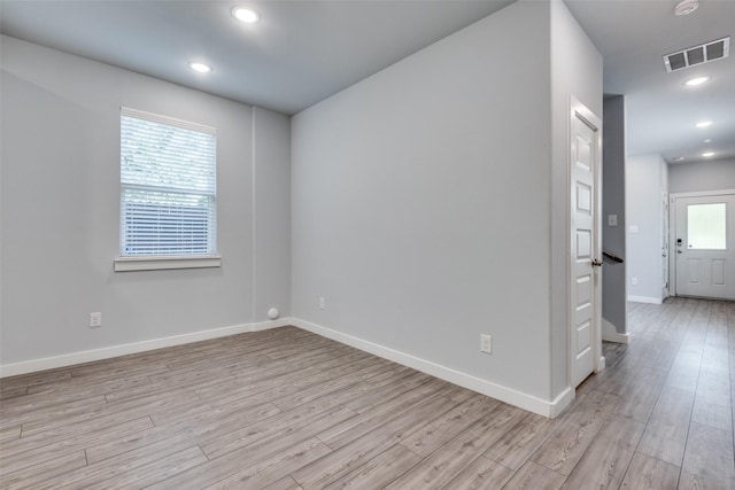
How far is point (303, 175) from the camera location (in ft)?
13.9

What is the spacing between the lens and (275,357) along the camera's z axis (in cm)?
322

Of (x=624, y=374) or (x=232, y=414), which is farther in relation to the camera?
(x=624, y=374)

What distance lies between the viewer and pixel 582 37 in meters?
2.55

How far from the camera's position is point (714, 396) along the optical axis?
8.01ft

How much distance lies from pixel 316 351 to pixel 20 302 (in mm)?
2453

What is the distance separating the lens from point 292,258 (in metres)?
4.43

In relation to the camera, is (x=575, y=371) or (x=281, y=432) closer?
(x=281, y=432)

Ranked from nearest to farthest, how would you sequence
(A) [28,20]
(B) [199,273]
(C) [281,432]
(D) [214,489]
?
(D) [214,489], (C) [281,432], (A) [28,20], (B) [199,273]

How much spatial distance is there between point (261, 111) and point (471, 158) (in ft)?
9.29

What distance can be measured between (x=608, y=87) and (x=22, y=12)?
509cm

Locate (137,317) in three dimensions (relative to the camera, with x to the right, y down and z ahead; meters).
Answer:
(-2.24, 0.70, 3.32)

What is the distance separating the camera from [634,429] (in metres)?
2.01

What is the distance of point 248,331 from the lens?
4.07m

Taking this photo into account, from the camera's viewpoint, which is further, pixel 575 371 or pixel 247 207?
pixel 247 207

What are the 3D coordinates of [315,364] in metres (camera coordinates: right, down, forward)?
(-0.47, 1.07, 3.04)

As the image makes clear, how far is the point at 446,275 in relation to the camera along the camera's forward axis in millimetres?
2693

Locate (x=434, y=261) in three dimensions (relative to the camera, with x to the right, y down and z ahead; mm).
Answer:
(546, 131, 2773)

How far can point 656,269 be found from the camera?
19.3 ft

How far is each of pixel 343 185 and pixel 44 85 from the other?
2.68 meters

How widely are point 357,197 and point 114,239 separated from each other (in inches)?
91.6

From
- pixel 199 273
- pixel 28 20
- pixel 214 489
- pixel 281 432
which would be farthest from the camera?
pixel 199 273

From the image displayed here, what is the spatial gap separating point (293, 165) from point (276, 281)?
1.50 meters
